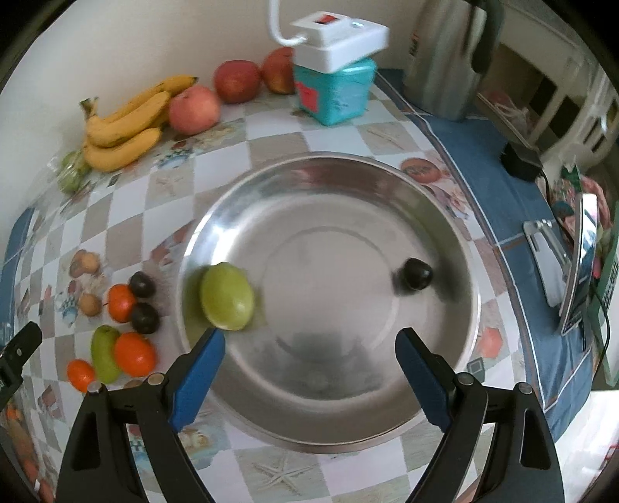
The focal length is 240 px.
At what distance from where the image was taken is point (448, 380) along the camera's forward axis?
6.6 centimetres

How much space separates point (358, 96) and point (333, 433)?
0.327 metres

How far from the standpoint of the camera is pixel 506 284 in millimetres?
179

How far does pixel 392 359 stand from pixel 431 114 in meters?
0.343

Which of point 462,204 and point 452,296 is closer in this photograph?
point 452,296

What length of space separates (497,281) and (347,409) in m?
0.185

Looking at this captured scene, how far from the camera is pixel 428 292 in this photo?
0.585 ft

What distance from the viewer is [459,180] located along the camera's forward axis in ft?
0.734

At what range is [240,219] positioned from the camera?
0.196m

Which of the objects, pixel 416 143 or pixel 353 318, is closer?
pixel 353 318

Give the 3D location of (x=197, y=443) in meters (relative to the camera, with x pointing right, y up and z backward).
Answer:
(-0.092, -0.148, -0.141)

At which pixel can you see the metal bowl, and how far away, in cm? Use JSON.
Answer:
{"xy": [457, 240], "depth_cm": 16.3}

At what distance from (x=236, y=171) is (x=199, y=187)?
4.3 cm

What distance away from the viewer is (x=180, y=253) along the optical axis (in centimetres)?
16.5

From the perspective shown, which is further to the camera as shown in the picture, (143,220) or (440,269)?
(143,220)

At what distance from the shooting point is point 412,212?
190mm

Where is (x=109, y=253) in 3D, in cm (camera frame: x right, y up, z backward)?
(-23.0, 1.5, -20.2)

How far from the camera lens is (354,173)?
0.197m
